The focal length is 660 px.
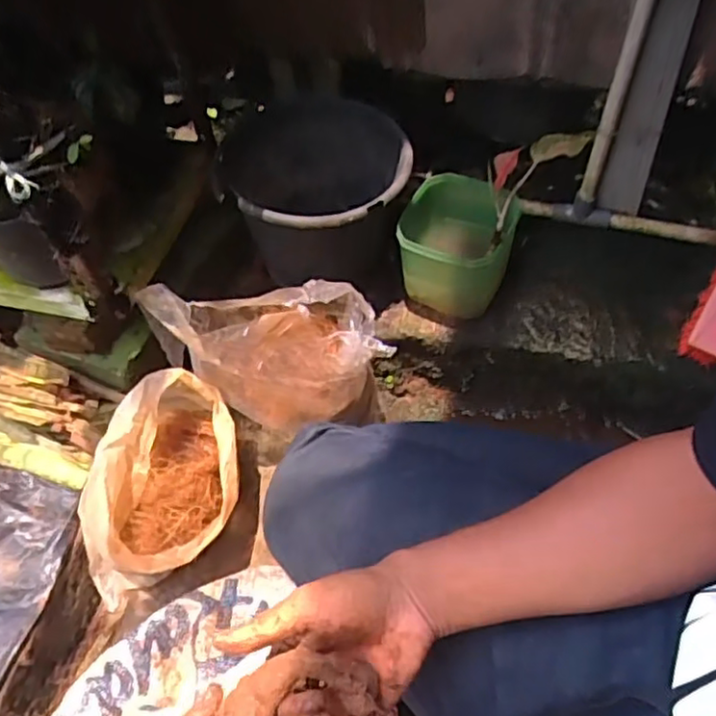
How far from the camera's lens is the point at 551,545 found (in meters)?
0.444

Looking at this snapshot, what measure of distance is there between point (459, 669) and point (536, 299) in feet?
2.226

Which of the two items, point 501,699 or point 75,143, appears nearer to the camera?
point 501,699

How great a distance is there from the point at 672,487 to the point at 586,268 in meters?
0.676

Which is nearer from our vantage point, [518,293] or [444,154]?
[518,293]

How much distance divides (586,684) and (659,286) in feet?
2.425

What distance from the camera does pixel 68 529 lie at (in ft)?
2.824

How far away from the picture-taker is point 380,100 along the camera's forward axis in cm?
141.8

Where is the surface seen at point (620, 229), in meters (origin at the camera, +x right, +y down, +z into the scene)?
(0.412, -0.202, 1.032)

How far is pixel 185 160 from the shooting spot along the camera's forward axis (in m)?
1.086

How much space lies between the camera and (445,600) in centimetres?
44.6

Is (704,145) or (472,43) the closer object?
(472,43)

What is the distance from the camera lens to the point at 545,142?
1.002m

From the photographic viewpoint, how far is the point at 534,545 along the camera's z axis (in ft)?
1.467

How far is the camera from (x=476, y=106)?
1.205m

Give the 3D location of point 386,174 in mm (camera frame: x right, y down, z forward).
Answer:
(49, -316, 1129)

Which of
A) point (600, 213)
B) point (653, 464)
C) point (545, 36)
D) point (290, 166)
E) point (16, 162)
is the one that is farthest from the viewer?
point (290, 166)

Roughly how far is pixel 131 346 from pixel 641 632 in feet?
2.465

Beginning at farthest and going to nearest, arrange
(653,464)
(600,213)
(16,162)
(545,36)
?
(600,213), (545,36), (16,162), (653,464)

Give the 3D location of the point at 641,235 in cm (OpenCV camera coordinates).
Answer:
(44.3, -19.2, 102.7)

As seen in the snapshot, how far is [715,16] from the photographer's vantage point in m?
0.809

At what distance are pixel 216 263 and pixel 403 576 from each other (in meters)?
0.727

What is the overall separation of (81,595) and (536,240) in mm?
853
